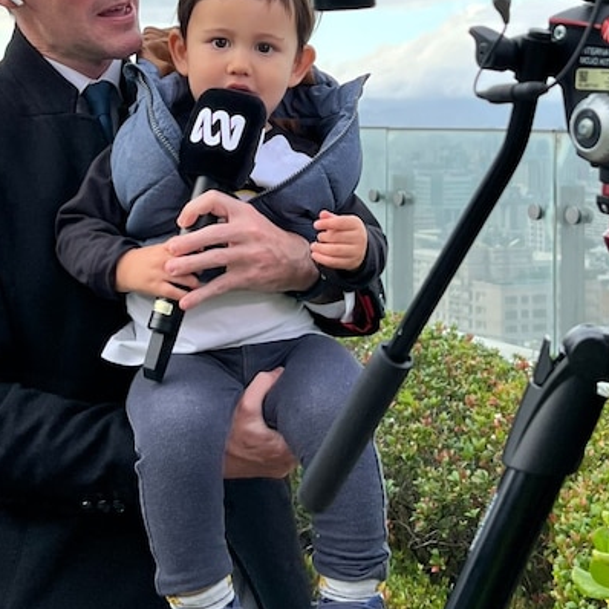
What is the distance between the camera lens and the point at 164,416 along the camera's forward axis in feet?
4.56

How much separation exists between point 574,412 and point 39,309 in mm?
641

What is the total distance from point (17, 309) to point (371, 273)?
409 mm

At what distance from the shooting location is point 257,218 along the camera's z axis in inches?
55.5

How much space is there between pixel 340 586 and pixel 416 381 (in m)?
2.18

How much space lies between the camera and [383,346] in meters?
1.13

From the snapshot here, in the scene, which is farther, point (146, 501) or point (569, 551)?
point (569, 551)

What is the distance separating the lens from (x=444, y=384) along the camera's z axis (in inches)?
141

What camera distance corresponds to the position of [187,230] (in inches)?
55.0

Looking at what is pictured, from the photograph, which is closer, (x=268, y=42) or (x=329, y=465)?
(x=329, y=465)

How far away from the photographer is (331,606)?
58.2 inches

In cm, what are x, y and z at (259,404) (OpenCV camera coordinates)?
(-5, 11, 146)

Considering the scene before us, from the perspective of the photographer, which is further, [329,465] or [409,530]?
[409,530]

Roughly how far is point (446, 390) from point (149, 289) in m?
2.32

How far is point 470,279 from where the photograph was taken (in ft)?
16.3

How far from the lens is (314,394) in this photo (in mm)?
1431

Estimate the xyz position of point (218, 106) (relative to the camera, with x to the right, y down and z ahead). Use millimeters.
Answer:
(-94, -214, 1368)

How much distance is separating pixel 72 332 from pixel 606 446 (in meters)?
1.90

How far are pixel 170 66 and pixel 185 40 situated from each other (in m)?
0.09

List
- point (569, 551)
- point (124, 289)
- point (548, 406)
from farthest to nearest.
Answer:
1. point (569, 551)
2. point (124, 289)
3. point (548, 406)

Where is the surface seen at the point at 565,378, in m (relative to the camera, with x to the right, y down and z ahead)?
(0.23, 0.07, 1.15)

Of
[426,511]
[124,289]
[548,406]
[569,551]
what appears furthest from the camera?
[426,511]

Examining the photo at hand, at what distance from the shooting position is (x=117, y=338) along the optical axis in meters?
1.46
